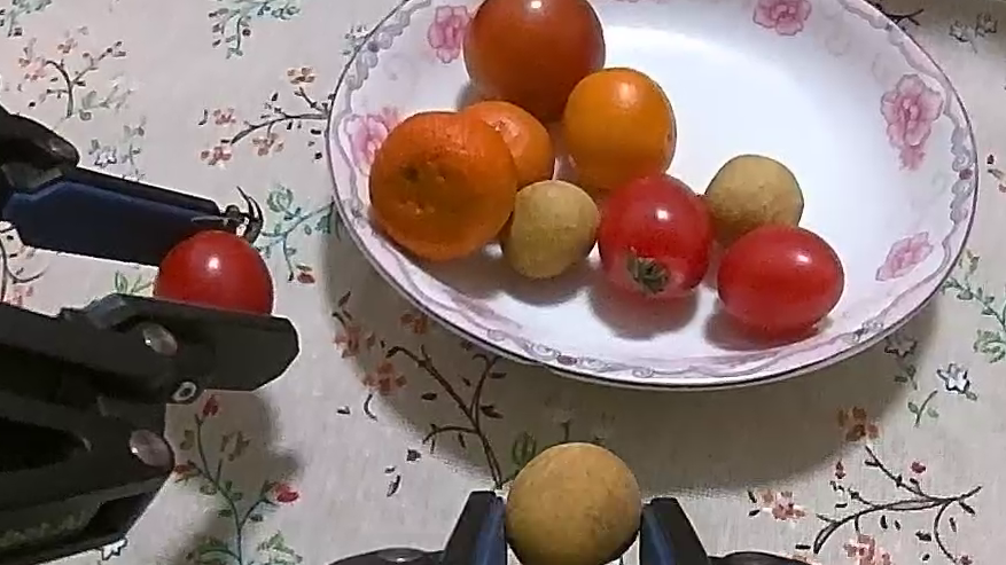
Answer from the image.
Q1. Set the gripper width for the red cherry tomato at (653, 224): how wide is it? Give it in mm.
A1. 26mm

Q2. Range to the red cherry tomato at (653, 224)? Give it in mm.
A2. 201mm

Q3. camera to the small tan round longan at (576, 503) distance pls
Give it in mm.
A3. 140mm

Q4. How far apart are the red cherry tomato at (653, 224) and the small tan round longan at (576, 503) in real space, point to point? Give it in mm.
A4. 83mm

